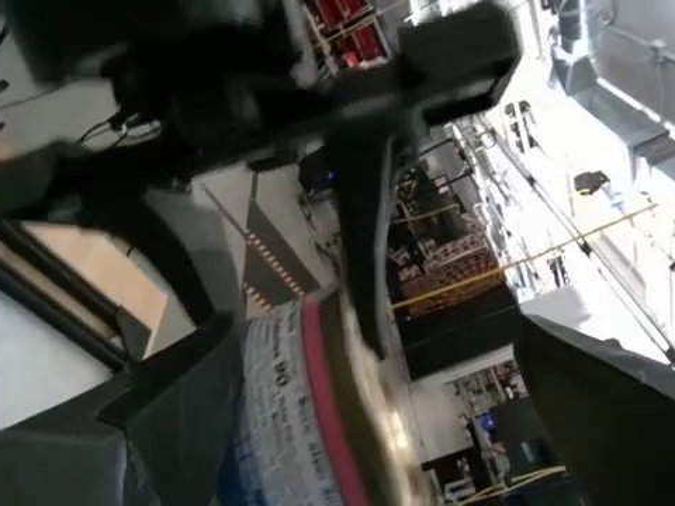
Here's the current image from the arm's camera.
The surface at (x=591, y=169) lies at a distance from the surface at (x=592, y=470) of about 4.270 m.
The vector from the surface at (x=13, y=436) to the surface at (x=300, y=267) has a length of 4.360 m.
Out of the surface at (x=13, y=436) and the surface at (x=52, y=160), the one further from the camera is the surface at (x=52, y=160).
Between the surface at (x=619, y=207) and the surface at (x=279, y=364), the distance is 4.121 m.
